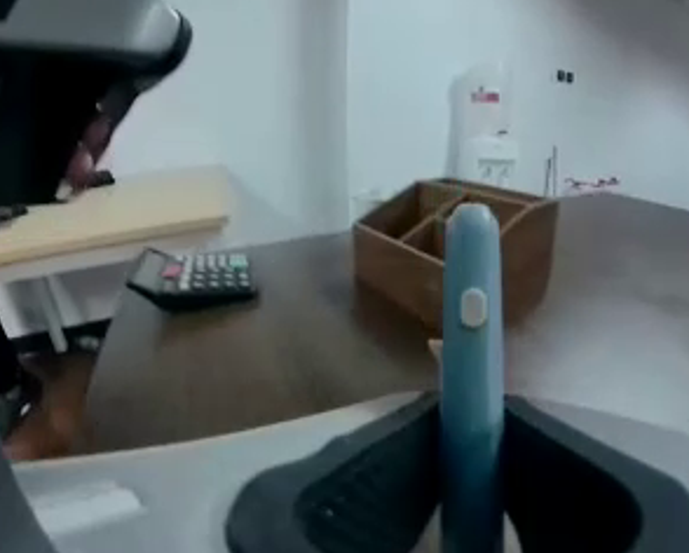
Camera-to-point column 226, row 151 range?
Roughly 1.61 m
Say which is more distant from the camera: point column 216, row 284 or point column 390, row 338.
Point column 216, row 284
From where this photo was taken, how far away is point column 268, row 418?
Roughly 0.25 m
